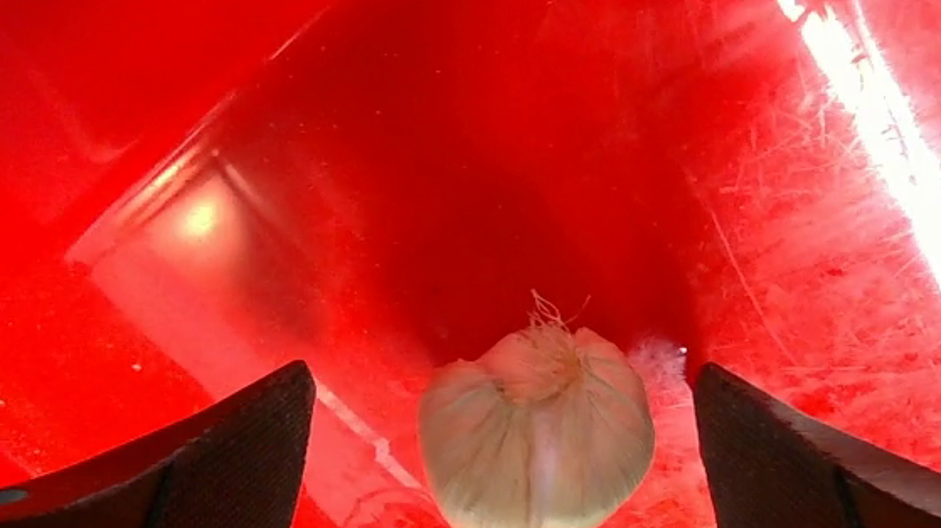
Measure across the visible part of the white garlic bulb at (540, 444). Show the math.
Actual size ≈ 4.3 cm
Endpoints: (476, 358), (601, 525)
Size in the image = √((601 − 476)² + (525 − 358)²) = 209 px
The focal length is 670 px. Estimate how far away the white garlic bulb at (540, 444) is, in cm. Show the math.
Depth = focal length × actual size ÷ size in the image = 670 × 4.3 ÷ 209 = 13.8 cm
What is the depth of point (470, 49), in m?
0.117
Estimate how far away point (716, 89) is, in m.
0.116
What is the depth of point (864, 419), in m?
0.147
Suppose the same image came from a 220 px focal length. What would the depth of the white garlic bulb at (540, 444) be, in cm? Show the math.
Depth = focal length × actual size ÷ size in the image = 220 × 4.3 ÷ 209 = 4.5 cm
